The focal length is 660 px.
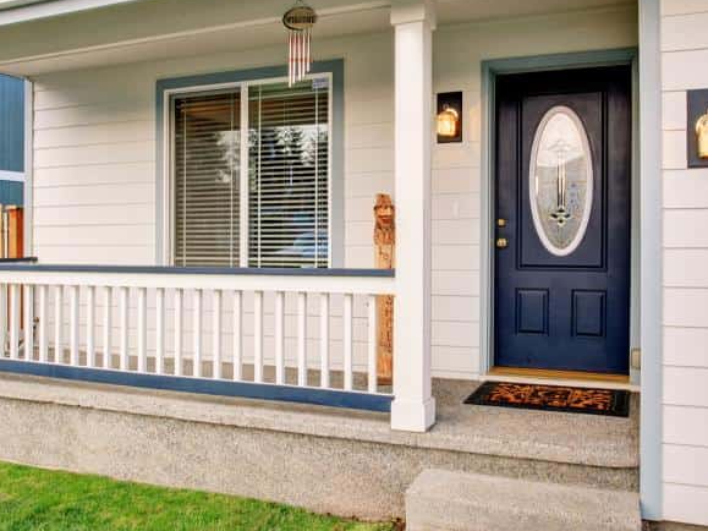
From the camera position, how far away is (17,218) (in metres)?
6.34

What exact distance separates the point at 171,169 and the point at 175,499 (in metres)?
2.65

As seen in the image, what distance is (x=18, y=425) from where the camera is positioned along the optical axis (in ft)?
13.5

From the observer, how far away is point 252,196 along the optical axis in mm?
4901

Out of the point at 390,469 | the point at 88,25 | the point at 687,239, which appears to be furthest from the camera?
the point at 88,25

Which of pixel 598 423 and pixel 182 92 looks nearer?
pixel 598 423

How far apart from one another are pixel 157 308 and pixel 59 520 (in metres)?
1.16

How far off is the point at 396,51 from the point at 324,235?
1804 mm

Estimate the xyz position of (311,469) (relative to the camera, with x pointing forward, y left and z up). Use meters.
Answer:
(3.31, 0.21, -1.00)

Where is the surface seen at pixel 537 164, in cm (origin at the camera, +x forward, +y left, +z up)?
(409, -116, 64)

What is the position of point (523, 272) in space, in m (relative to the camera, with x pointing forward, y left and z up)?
(4.15, -1.08, -0.04)

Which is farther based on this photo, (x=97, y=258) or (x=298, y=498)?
(x=97, y=258)

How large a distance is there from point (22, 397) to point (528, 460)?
2967 millimetres

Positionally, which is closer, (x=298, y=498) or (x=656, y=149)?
(x=656, y=149)

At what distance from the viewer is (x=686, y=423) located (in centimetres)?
268

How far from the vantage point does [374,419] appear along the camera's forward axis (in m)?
3.31

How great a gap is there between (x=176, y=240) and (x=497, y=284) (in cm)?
253

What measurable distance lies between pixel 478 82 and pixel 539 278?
1.28 metres

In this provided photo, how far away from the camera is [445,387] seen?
3.94m

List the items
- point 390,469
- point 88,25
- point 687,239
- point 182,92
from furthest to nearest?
point 182,92, point 88,25, point 390,469, point 687,239

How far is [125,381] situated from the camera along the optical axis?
153 inches

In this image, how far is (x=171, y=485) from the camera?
3654 mm

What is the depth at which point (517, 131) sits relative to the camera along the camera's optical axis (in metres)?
4.12
